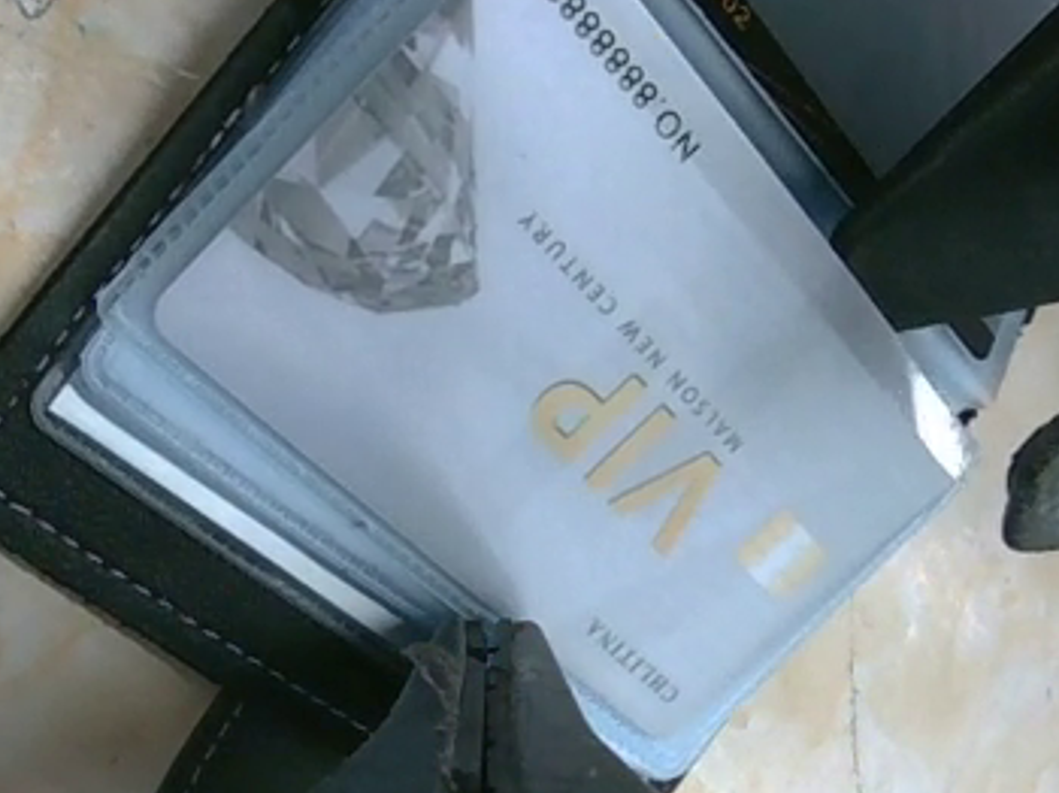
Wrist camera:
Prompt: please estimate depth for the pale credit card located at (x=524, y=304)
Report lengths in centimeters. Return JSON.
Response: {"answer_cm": 13.9}

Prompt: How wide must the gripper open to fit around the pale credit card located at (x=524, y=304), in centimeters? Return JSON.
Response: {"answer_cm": 5.7}

